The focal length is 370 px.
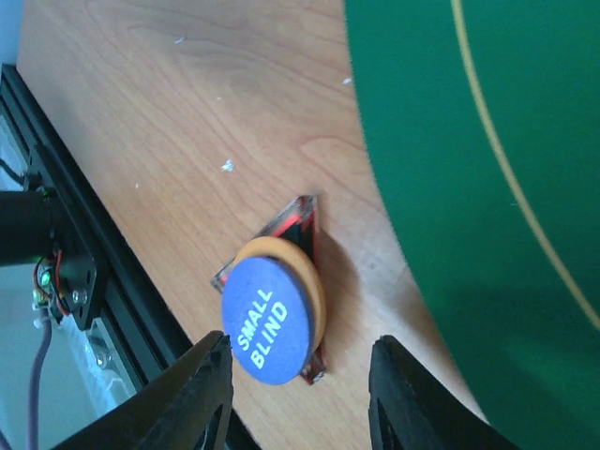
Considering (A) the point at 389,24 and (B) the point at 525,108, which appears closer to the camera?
(B) the point at 525,108

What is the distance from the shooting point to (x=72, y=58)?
30.8 cm

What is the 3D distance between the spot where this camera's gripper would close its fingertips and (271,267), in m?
0.040

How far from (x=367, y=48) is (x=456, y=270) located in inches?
2.97

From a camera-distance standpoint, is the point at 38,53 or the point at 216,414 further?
the point at 38,53

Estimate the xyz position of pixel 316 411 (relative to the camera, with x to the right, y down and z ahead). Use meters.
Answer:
(0.007, 0.073, 0.142)

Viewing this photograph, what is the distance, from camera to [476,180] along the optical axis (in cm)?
9.8

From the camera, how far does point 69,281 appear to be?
296 mm

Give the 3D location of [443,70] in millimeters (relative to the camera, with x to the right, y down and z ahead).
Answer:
(41, -43, 103)

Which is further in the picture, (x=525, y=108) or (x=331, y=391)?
(x=331, y=391)

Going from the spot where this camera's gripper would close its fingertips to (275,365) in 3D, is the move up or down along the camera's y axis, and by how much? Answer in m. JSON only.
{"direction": "down", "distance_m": 0.018}

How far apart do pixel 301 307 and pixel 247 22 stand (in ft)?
0.410

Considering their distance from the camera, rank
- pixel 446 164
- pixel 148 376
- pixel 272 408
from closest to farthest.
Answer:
pixel 446 164 → pixel 272 408 → pixel 148 376

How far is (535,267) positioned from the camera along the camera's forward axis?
9.0 centimetres

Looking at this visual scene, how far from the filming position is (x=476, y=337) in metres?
0.100

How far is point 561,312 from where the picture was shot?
87 mm

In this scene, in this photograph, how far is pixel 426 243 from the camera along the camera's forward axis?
4.27 inches

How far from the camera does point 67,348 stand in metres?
0.331

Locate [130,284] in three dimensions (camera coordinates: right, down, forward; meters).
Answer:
(-0.112, 0.041, 0.242)

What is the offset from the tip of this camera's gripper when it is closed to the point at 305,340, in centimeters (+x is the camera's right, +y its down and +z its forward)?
(0.0, 0.6, 2.5)

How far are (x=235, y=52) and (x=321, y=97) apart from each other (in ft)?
0.190

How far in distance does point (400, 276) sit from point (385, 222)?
1.8 centimetres

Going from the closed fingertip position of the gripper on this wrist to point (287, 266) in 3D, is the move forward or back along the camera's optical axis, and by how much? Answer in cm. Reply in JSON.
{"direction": "forward", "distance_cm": 3.4}

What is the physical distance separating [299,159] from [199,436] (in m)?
0.099

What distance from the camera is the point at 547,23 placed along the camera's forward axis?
86mm

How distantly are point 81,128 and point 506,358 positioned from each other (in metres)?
0.333

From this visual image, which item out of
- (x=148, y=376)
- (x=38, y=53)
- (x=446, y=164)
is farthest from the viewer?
(x=38, y=53)
